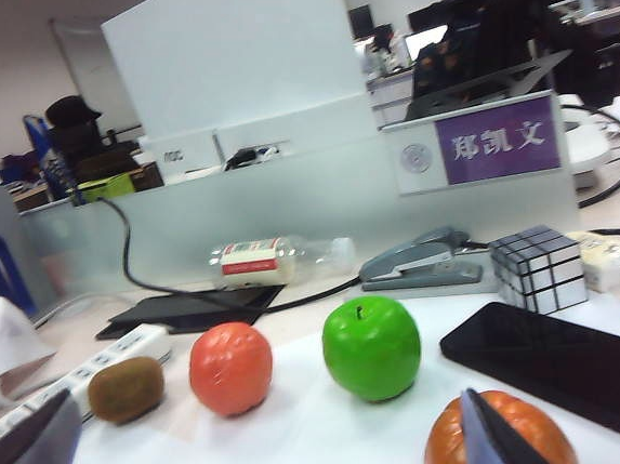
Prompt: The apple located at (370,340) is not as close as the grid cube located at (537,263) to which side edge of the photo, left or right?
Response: right

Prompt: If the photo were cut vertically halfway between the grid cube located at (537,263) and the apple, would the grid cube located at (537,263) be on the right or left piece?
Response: right

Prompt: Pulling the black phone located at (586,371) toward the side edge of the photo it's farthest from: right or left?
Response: left

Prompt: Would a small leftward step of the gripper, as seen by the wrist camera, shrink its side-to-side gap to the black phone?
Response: no

